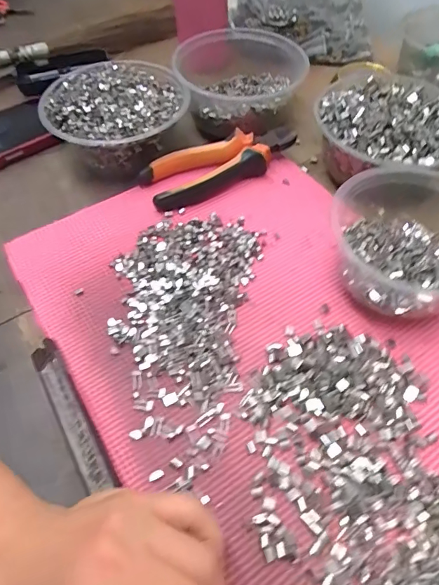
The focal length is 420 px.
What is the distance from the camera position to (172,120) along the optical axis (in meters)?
0.381

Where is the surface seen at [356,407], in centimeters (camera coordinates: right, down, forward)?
(8.7, 7.3, 26.9)

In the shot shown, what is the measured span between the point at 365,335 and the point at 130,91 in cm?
29.7

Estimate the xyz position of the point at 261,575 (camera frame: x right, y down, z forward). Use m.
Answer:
(0.022, 0.148, 0.222)

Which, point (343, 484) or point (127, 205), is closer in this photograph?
point (343, 484)

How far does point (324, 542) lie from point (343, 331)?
0.134 m

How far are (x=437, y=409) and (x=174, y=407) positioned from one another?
0.555ft

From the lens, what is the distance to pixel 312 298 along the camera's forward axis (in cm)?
32.3

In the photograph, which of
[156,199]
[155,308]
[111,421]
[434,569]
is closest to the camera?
[434,569]

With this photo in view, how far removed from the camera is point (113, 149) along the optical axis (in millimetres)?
375

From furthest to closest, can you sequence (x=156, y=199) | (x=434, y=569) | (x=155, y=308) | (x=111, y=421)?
(x=156, y=199)
(x=155, y=308)
(x=111, y=421)
(x=434, y=569)

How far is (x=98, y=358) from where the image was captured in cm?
29.2

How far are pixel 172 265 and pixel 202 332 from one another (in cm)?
6.3

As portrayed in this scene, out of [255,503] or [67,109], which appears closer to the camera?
[255,503]

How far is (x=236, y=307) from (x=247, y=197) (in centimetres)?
11.9

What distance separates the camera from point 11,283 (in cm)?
34.8

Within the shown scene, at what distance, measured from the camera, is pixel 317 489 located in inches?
9.61

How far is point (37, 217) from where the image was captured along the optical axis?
0.412 m

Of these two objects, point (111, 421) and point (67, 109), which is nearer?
point (111, 421)

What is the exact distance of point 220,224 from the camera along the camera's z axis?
36.0 cm

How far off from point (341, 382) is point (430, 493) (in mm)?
77

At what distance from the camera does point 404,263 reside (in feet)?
0.985

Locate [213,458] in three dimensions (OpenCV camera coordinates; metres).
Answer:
(-0.004, 0.100, 0.255)
